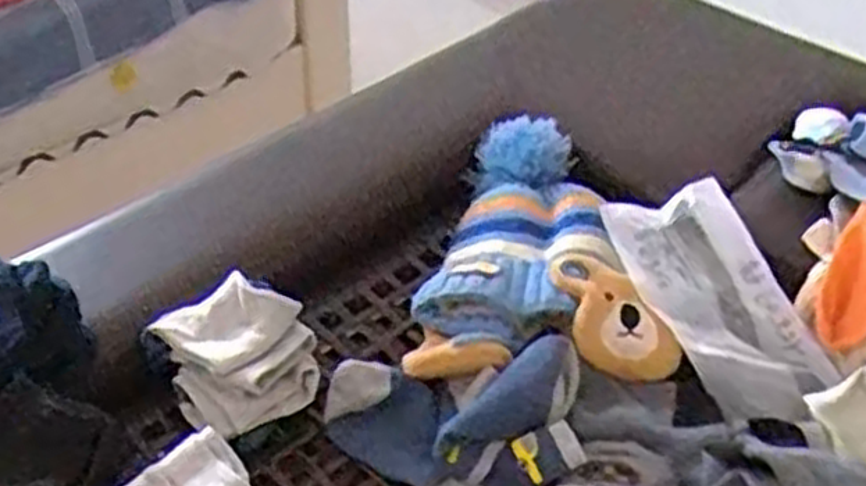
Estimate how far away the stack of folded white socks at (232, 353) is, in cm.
70.9
